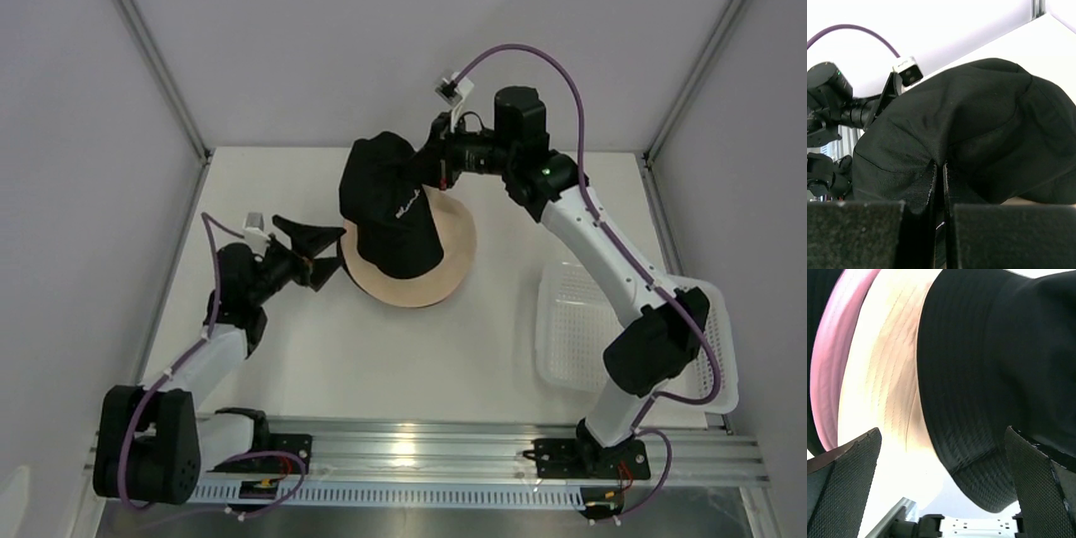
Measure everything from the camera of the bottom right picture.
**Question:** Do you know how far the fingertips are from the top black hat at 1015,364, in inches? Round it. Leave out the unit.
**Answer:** 3

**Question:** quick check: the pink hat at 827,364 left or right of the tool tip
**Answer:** left

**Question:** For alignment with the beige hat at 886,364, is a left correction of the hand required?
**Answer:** yes

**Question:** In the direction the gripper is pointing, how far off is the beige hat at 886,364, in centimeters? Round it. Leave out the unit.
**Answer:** 5

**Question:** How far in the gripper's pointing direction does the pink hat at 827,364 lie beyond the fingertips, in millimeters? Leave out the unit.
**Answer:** 37

